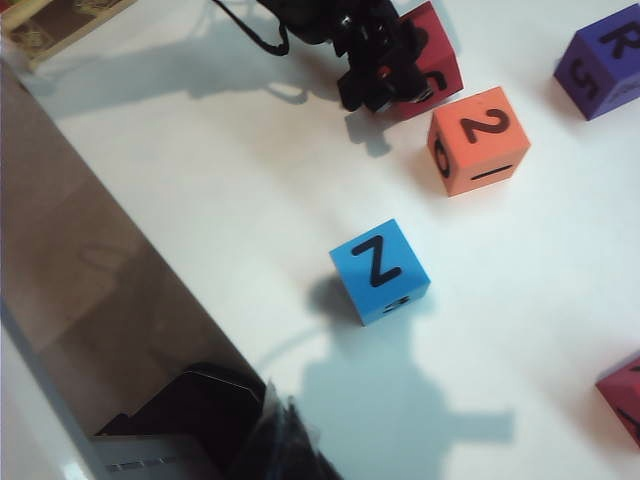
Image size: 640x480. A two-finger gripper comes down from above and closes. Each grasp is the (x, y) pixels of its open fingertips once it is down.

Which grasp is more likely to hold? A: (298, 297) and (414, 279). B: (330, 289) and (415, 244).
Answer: B

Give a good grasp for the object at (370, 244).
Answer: [[333, 300], [423, 253]]

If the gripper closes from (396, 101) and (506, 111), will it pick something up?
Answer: No

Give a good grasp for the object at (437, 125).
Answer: [[417, 156], [533, 157]]

